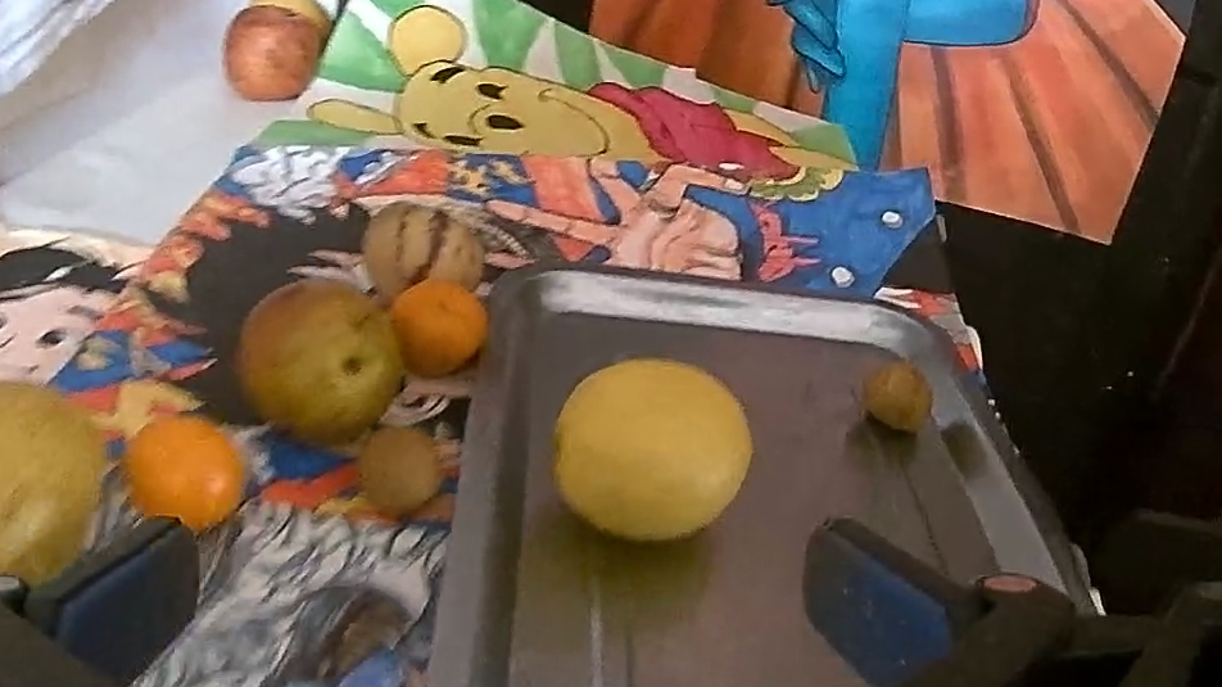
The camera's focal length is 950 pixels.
Is the statement that the kiwi outsizes the red apple at 270,50 in real life untrue?
Yes

Turn the picture upside down. Is the yellow lemon now to the left or right of the red apple at 270,50?
Left

If the kiwi's image x-coordinate (increasing rightward) were mistakenly reported using the yellow lemon's, would the value be too large or too small?
Too large

Which half of the photo, right or left, would you crop off to get rid of the walnut?
Left

Suppose the picture is spun 180°: on which side of the walnut does the potato-like yellow fruit at 3,491 land, right or left?
Right

Seen by the camera, which item is not farther left, the kiwi or the potato-like yellow fruit at 3,491?
The kiwi

